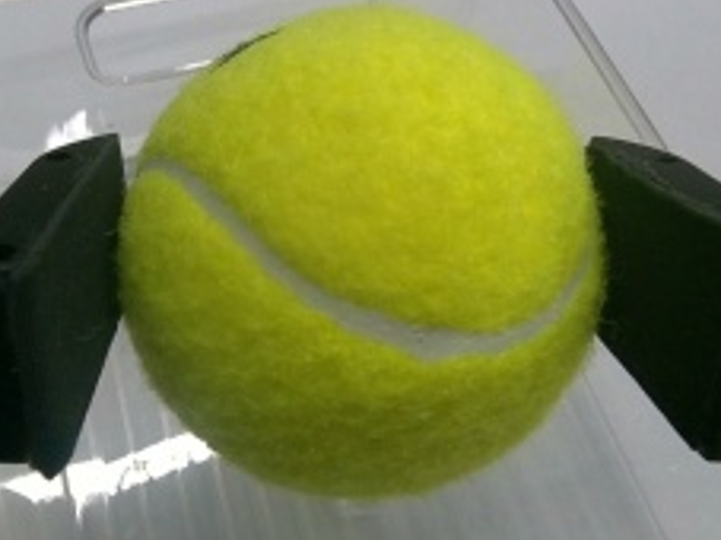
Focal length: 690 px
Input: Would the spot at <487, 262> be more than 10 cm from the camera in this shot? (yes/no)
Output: no
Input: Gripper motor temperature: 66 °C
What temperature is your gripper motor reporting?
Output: My gripper motor is reporting 66 °C.
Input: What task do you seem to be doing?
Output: Gripping a tennis ball
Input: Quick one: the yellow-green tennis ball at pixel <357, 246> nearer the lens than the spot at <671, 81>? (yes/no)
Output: yes
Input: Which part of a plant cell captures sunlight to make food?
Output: The chloroplast captures sunlight to make food.
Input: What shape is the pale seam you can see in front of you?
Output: The pale seam is a smooth, sweeping curve.
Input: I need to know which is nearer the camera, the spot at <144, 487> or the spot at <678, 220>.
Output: spot at <678, 220>
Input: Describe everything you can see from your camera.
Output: A bright yellow-green tennis ball with a pale seam fills most of the view, sitting between two dark gripper fingers. Behind it is a clear, shiny plastic object with a looped shape near the top left. The surface in the background is light grey.
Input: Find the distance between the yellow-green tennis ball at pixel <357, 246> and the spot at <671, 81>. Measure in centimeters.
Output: 23.6
